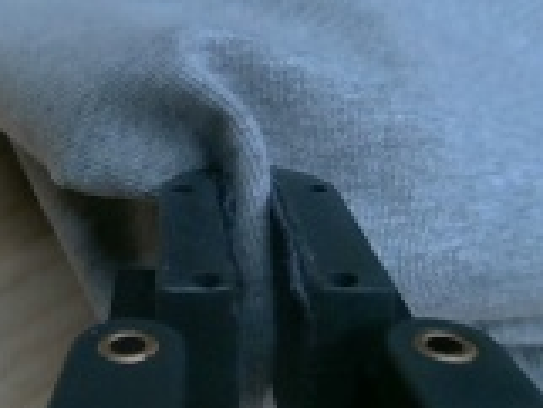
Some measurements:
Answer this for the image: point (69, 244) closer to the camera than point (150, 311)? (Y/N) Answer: N.
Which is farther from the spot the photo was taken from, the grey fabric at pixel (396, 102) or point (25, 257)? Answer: Point (25, 257).
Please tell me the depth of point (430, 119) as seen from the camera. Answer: 136 mm.
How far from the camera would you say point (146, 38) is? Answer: 115 mm.
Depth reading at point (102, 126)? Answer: 104 mm.
